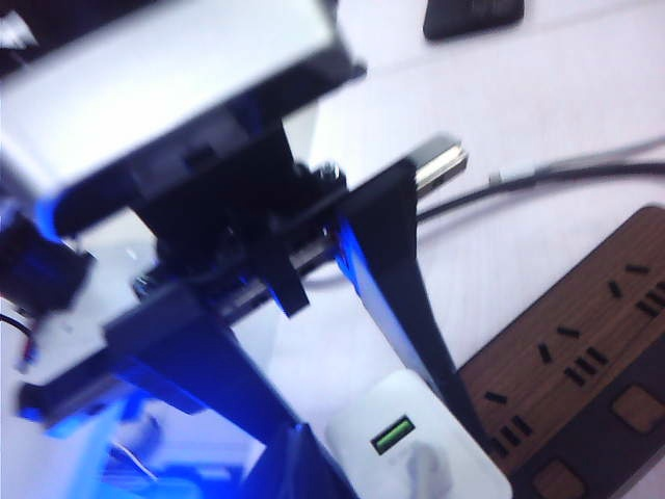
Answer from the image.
**How far away does the charger at (416, 452) sit from the point where this was shot? A rough figure will do.**
about 12 cm

**Estimate, in the real 3D scene, the distance from the spot at pixel (400, 240) to the strip at (592, 386). A rough figure will do.**
about 11 cm

**Camera-to-strip at (592, 386) range? A rough figure will do.**
about 19 cm

**What's the distance from my viewpoint to the spot at pixel (548, 136)? A rough figure will do.**
about 31 cm

**Is the spot at pixel (466, 133) more distant from the camera than 80 cm?**
no

**Given the spot at pixel (584, 82) and the spot at pixel (645, 340), return the one farther from the camera.**
the spot at pixel (584, 82)

**Depth to the spot at pixel (335, 318), please. A rough figure will do.**
about 30 cm

